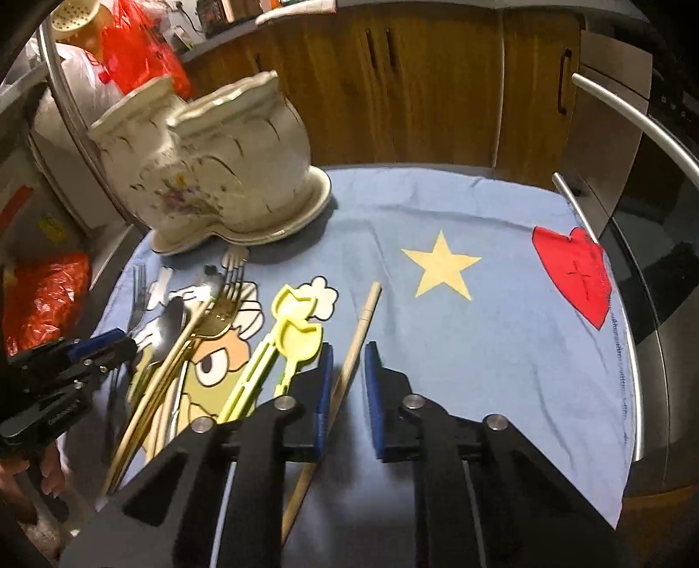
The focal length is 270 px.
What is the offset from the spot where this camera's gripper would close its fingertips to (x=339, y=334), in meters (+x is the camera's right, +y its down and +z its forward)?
(-0.005, -0.010, 0.021)

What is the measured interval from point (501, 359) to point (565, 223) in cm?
14.0

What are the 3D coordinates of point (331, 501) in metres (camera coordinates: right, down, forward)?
(-0.007, 0.100, 0.096)

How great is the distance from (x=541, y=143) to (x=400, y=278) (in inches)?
24.42

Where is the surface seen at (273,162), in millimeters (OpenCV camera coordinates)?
(-43, -75, 145)

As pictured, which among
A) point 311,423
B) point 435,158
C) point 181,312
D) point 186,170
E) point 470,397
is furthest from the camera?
point 435,158

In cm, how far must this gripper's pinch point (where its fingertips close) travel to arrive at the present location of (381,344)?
2.2

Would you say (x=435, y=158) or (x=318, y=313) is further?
(x=435, y=158)

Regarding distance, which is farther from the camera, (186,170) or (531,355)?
(186,170)

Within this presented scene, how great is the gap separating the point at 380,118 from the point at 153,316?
954 mm

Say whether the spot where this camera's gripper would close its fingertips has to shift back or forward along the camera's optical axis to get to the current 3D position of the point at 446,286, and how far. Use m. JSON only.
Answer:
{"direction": "forward", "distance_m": 0.024}

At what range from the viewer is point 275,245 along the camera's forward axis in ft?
0.654

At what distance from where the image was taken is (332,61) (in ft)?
2.195

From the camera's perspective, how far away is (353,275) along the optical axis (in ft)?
0.561

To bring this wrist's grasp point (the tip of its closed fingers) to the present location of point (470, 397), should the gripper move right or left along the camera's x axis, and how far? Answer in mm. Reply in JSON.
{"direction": "right", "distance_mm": 59}

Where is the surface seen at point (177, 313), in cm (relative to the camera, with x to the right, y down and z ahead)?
(-12.2, 1.9, 16.7)

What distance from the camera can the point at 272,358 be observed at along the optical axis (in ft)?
0.481

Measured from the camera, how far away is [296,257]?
0.189 m

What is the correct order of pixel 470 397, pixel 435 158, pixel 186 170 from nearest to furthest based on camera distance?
pixel 470 397
pixel 186 170
pixel 435 158

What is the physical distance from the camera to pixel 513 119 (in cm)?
58.6

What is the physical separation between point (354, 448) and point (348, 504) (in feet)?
0.097

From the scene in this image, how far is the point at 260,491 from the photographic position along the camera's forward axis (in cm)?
4.4

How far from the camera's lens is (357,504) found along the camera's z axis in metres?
0.093

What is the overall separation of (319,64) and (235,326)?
3.086 feet

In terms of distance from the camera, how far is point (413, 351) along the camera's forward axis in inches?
5.30

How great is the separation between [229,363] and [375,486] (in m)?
0.109

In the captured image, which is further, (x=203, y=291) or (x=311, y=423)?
(x=203, y=291)
